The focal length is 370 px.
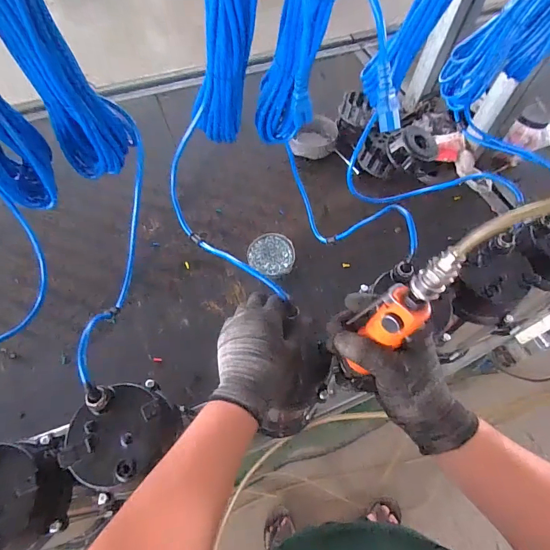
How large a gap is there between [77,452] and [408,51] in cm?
68.0

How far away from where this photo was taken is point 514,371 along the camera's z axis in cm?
151.2

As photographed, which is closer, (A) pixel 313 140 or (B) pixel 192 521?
(B) pixel 192 521

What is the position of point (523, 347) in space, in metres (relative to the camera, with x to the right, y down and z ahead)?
(1.011, 0.297, 1.505)

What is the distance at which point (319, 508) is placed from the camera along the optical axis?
4.301 feet

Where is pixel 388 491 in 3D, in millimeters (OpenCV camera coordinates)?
(403, 768, 1310)

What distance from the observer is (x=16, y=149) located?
1.457 ft

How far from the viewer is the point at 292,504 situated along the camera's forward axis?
1.292 m

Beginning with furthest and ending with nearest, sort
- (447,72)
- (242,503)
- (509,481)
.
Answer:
(242,503) → (447,72) → (509,481)

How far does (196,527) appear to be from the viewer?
0.307 m

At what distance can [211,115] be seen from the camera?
52.1 centimetres

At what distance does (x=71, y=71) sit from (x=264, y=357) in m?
0.382

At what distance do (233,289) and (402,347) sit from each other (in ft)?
1.657

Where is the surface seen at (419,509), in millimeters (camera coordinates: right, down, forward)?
(498, 810, 1273)

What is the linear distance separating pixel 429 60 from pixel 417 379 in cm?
96.6

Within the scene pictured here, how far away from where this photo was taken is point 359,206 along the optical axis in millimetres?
914

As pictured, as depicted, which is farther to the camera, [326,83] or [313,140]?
[326,83]

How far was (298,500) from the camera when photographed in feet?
4.270

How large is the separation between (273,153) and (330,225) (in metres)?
0.256

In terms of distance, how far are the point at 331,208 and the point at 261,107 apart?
400mm

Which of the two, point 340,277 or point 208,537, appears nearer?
point 208,537

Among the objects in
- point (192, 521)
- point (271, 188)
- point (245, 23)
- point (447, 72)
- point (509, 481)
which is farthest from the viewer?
point (271, 188)

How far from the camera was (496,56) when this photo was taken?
62.3 cm
